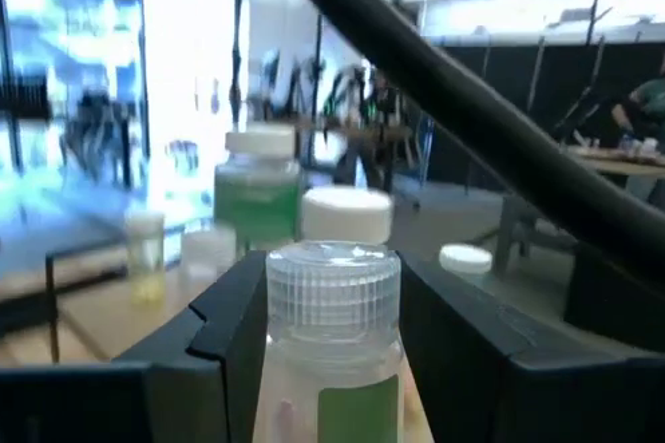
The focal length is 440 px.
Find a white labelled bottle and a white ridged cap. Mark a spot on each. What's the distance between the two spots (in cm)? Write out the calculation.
White labelled bottle: pixel (331, 402), depth ≈ 9.7 cm
White ridged cap: pixel (268, 141), depth ≈ 29.6 cm
Difference in the image plane ≈ 8.9 cm
Depth difference = 29.6 - 9.7 = 19.9 cm
Total distance = √(difference in the image plane² + depth difference²) = √(8.9² + 19.9²) = 21.8 cm
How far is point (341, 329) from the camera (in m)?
0.095
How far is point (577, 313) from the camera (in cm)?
222.8
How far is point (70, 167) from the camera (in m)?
4.295
